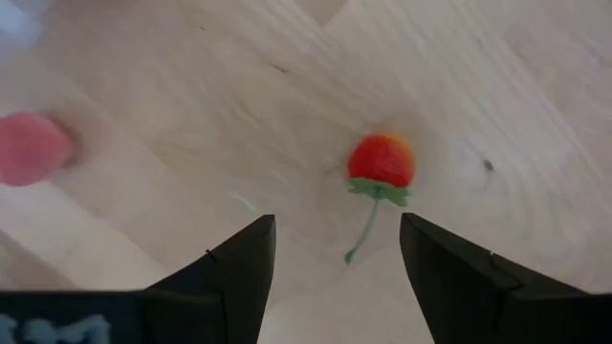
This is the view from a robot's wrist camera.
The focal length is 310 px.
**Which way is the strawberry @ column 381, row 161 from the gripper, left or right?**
The answer is right.

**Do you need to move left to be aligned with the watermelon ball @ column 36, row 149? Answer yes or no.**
Yes.

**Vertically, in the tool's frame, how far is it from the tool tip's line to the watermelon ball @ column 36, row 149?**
Target offset 2cm up.

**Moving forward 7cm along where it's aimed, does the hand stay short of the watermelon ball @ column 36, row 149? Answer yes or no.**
No.

